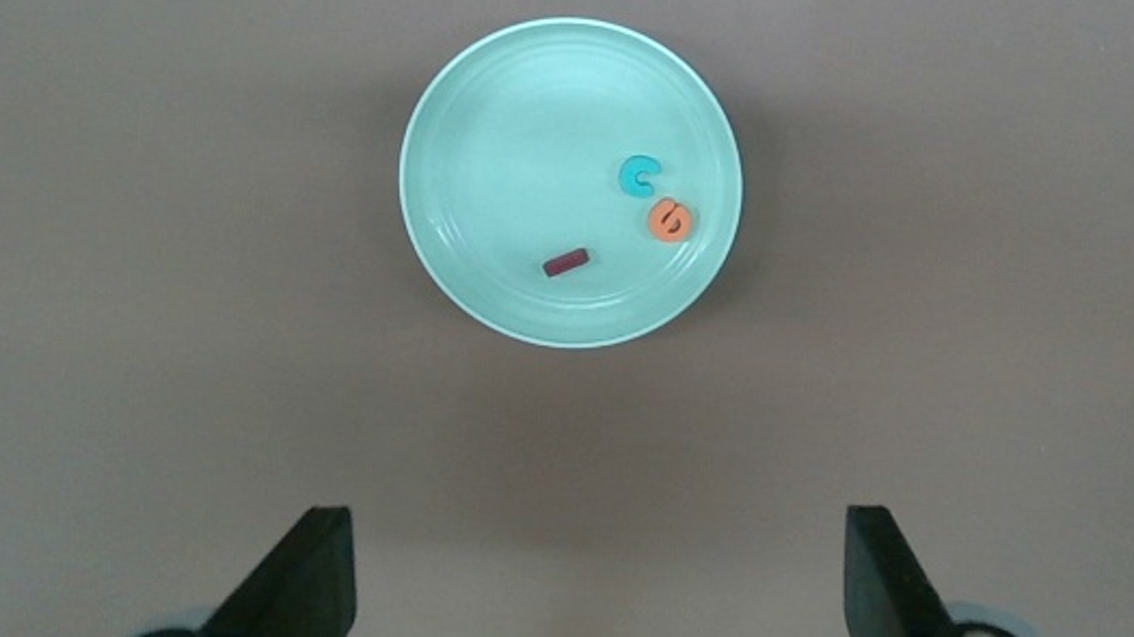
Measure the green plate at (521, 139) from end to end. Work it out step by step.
Actual span ≈ 19.7 cm
Opposite edges: (400, 183), (741, 183)
Apparent span = 741 - 400 = 341 px
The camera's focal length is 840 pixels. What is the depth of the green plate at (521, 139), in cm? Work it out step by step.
Depth = focal length × actual span / apparent span = 840 × 19.7 / 341 = 48.5 cm
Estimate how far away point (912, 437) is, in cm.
56.3
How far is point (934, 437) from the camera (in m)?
0.563
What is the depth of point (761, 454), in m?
0.564
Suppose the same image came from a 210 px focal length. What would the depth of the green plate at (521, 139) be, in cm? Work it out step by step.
Depth = focal length × actual span / apparent span = 210 × 19.7 / 341 = 12.1 cm
